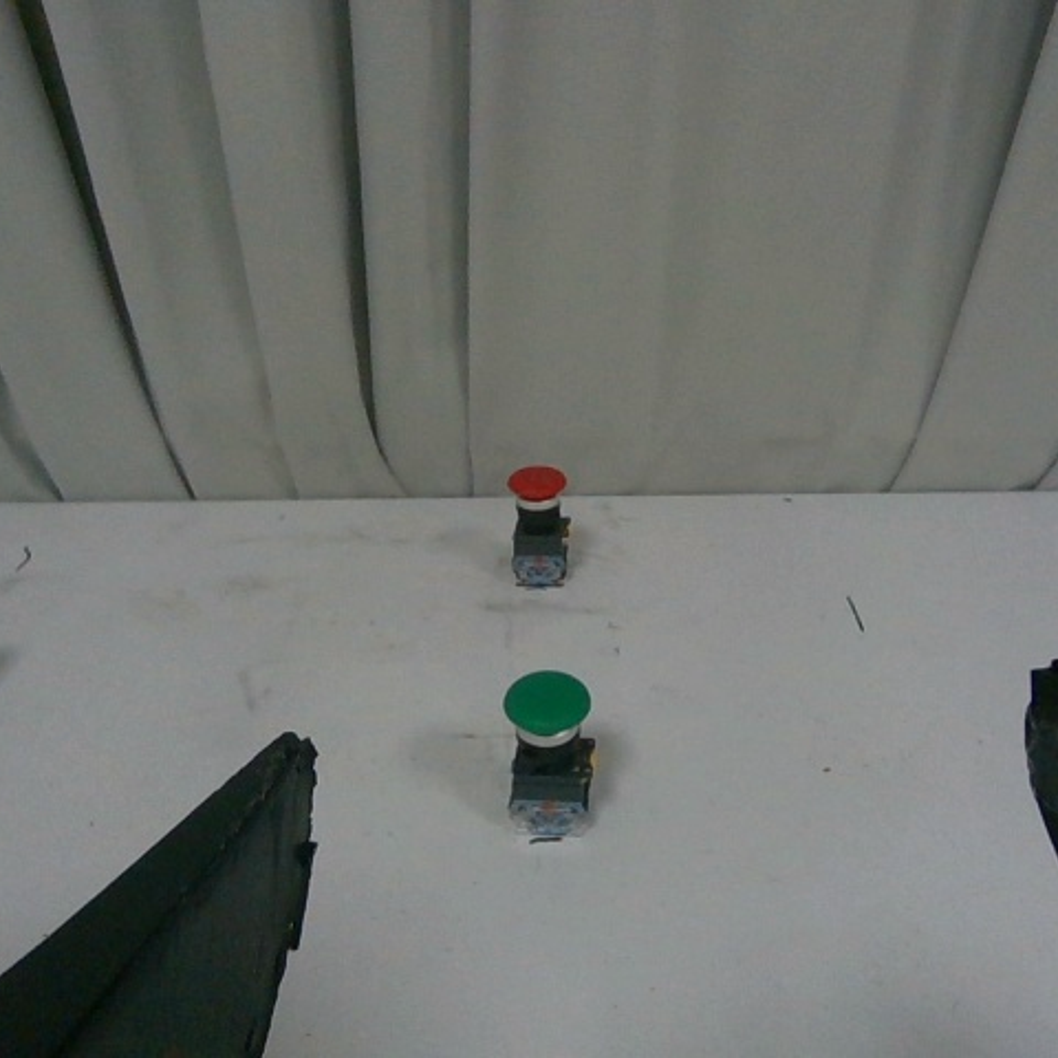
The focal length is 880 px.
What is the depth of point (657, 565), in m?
0.620
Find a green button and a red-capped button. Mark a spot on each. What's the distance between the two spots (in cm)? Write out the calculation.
Green button: at (547, 704), depth ≈ 38.4 cm
Red-capped button: at (532, 483), depth ≈ 56.6 cm
Offset across the image ≈ 10.9 cm
Depth offset = 56.6 − 38.4 = 18.2 cm
Straight-line distance = √(offset across the image² + depth offset²) = √(10.9² + 18.2²) = 21.2 cm
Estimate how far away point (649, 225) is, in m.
0.568
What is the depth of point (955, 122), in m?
0.533
